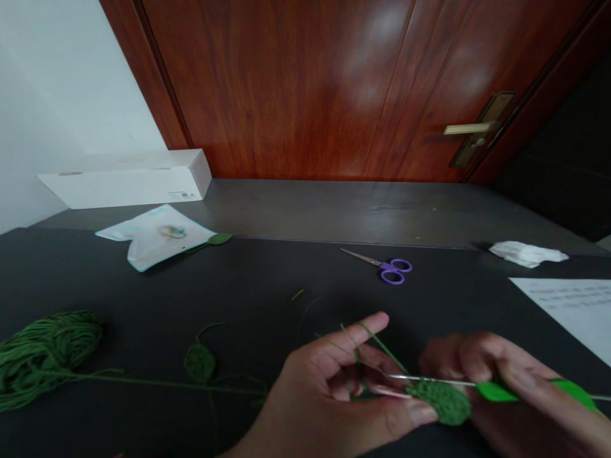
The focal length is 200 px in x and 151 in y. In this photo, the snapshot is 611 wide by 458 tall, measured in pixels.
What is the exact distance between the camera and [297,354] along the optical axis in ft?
0.485

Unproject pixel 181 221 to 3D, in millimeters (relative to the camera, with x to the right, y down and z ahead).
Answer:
(-278, -24, 425)

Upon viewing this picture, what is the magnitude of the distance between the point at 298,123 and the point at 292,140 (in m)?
0.060

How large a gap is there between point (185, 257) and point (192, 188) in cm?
27.4

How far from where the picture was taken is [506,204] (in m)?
0.599

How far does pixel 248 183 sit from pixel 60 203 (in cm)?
50.9

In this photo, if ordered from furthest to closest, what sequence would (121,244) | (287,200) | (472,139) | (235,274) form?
1. (472,139)
2. (287,200)
3. (121,244)
4. (235,274)

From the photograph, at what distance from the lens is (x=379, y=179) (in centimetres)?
72.5

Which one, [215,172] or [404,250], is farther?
[215,172]

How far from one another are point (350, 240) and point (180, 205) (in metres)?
0.483

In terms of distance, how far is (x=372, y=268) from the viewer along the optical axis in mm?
349

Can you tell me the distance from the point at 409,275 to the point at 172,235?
0.454m

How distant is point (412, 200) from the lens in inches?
23.17

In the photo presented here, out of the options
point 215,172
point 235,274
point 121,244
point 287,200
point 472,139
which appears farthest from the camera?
point 215,172

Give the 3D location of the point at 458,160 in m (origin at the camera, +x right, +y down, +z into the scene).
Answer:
(0.464, -0.280, 0.661)

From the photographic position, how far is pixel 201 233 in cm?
40.4

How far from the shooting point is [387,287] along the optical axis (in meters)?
0.316

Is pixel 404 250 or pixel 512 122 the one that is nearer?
pixel 404 250

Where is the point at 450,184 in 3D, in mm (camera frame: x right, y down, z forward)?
(486, -203, 731)

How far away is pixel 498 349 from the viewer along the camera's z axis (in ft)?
0.482

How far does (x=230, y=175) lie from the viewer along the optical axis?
2.385 feet

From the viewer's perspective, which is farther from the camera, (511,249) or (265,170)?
(265,170)

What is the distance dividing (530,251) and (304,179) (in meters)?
0.599
